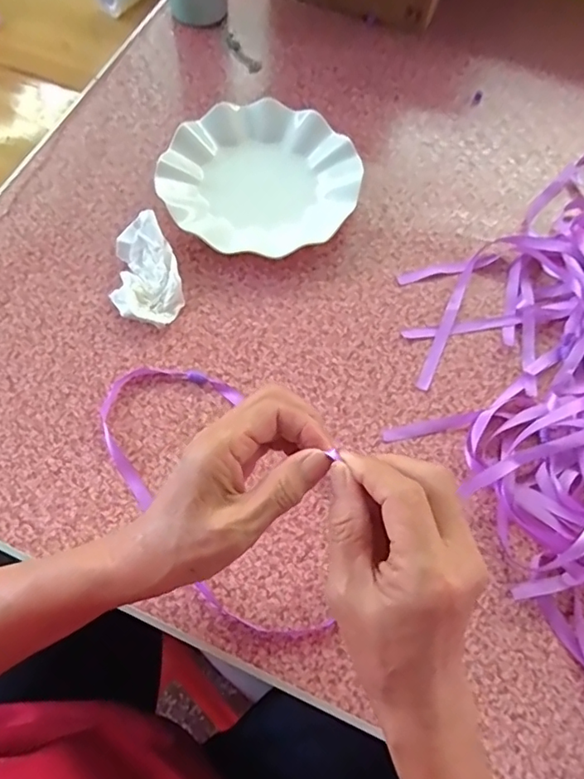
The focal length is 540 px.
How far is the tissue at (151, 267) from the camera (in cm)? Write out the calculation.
Edges: (141, 212), (157, 326)
Real size ≈ 10.1 cm
Size in pixels = sqrt((157 - 141)^2 + (326 - 212)^2) = 115 px
Distance from the camera = focal length * real size / size in pixels = 540 * 10.1 / 115 = 47.4 cm
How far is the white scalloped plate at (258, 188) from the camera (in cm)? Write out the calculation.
Edges: (154, 176), (363, 176)
Real size ≈ 20.1 cm
Size in pixels = 363 - 154 = 209 px
Distance from the camera = focal length * real size / size in pixels = 540 * 20.1 / 209 = 51.9 cm
